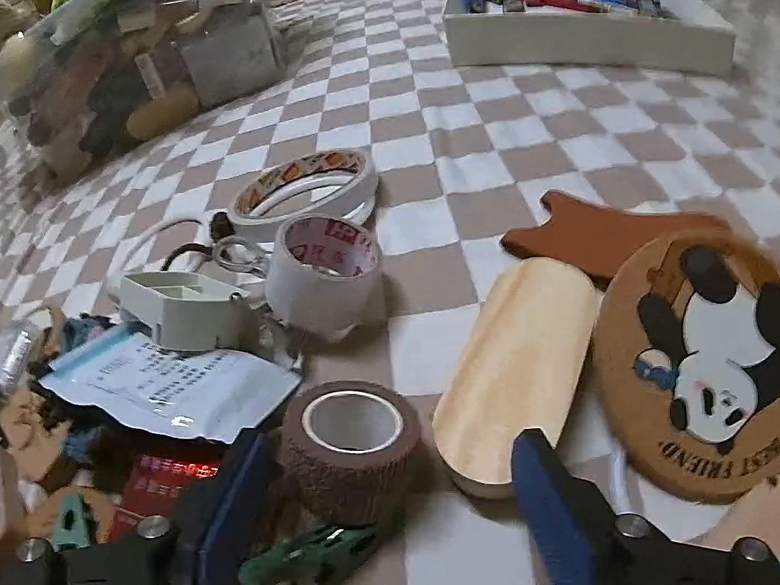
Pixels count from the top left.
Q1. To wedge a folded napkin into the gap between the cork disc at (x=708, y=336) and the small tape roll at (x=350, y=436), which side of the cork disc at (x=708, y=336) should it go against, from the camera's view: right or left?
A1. left

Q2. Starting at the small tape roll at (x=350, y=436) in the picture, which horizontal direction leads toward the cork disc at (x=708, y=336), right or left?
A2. right

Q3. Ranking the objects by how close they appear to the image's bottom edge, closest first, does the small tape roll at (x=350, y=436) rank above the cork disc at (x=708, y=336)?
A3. yes

